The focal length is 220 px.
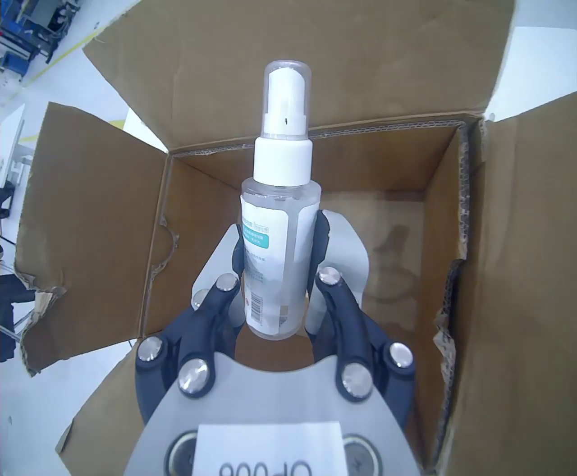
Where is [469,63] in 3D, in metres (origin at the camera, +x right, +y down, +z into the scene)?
(0.108, -0.094, 0.106)

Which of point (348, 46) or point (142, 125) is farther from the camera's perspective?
point (142, 125)

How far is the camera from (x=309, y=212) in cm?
10.0

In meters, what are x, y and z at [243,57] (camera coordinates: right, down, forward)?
(-0.023, -0.123, 0.146)

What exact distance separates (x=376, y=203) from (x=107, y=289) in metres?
0.338

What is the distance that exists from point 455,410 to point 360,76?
21.6 cm

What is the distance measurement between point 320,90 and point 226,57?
72mm

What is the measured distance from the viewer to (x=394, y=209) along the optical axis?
284mm

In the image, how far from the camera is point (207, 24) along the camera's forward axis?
0.439 feet

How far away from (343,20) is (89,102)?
2943 mm

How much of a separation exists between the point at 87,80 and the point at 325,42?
126.29 inches

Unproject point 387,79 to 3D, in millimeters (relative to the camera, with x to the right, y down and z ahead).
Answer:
(70, -97, 128)

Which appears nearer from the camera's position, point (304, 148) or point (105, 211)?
point (304, 148)

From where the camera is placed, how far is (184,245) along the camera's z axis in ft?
1.000

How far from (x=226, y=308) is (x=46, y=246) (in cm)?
20.0

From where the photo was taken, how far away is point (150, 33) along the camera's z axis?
15.0 cm

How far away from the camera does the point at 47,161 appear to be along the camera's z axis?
169 mm

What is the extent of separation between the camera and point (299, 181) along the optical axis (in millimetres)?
97

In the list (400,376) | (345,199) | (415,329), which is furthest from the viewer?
(345,199)

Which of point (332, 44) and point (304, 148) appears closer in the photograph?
point (304, 148)

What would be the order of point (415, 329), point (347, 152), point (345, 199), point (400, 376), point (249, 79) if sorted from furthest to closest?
point (345, 199), point (415, 329), point (347, 152), point (249, 79), point (400, 376)

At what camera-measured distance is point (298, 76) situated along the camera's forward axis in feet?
0.273

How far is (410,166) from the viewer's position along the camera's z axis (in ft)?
0.686
